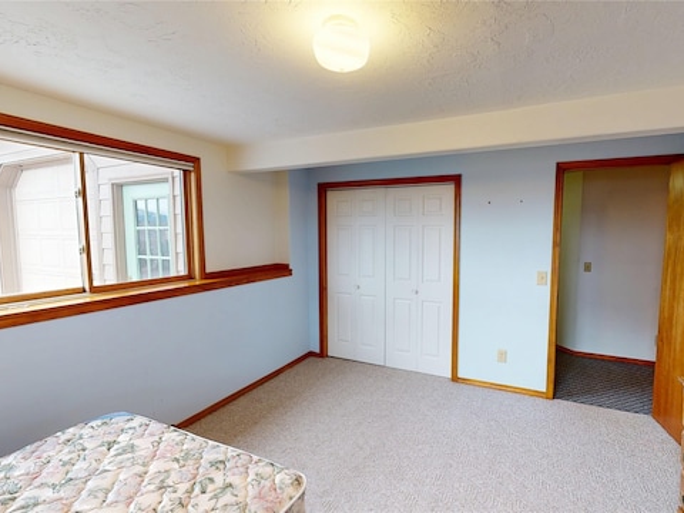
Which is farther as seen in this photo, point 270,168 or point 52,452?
point 270,168

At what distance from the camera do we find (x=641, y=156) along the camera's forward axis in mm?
2337

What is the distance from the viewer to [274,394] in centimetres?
312

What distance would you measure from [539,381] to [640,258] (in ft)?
6.35

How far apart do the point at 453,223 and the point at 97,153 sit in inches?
107

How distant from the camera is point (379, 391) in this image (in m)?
3.05

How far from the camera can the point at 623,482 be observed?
1.77 meters

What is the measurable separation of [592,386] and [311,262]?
303cm

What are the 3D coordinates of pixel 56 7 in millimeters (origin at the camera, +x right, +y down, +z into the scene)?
(-943, -834, 1262)

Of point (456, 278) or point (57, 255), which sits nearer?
point (57, 255)

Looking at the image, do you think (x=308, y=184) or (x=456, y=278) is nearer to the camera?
(x=456, y=278)

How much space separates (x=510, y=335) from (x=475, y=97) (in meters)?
2.04

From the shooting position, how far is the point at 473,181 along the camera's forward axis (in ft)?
9.76

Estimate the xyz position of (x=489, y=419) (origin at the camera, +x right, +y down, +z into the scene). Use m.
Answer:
(1.13, 1.23, 2.49)

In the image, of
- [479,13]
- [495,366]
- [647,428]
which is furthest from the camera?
[495,366]

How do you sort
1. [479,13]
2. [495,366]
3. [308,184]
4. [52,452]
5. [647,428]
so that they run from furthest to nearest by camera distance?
[308,184], [495,366], [647,428], [52,452], [479,13]

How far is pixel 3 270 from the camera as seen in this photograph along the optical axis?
2.09m

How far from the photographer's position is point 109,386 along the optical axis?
223cm

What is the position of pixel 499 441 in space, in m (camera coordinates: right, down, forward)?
(1.08, 1.25, 2.23)

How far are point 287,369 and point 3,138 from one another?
8.88ft

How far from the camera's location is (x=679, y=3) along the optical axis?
1028 millimetres

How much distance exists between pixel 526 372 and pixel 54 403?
3.25 metres

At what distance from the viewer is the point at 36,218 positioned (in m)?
2.24
